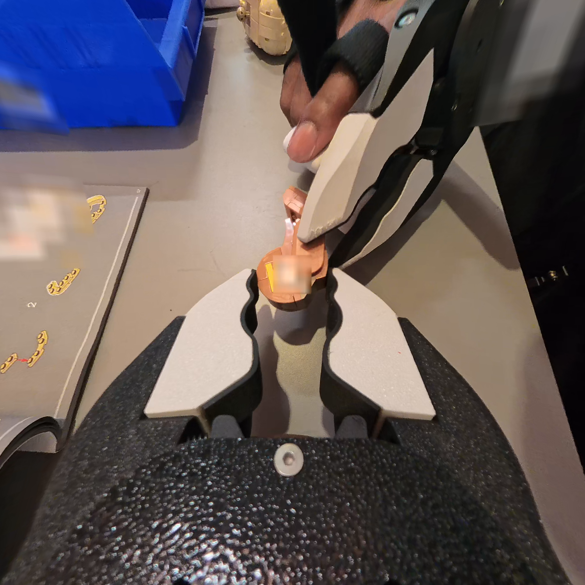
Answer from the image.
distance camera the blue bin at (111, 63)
about 18.6 centimeters
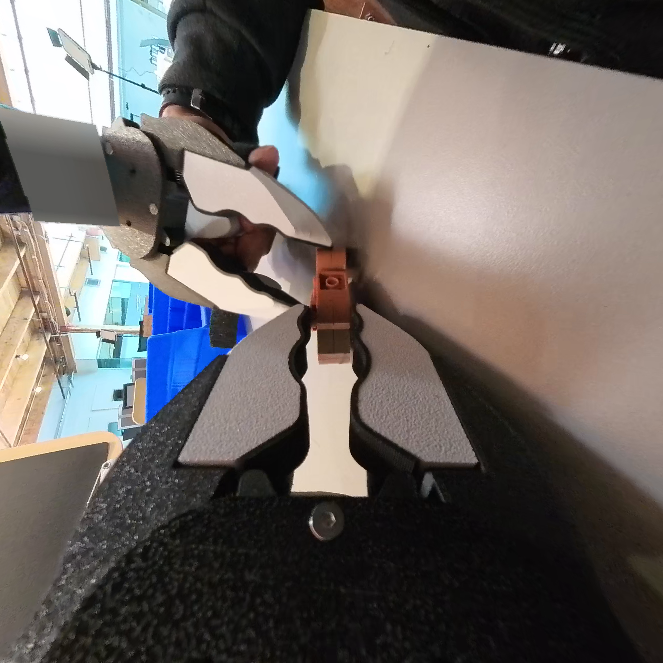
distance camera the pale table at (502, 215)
about 9.3 centimeters
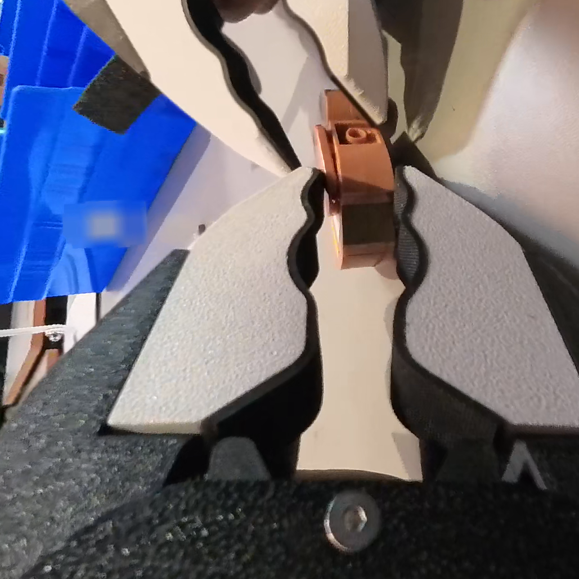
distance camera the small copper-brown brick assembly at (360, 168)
about 12.9 centimeters
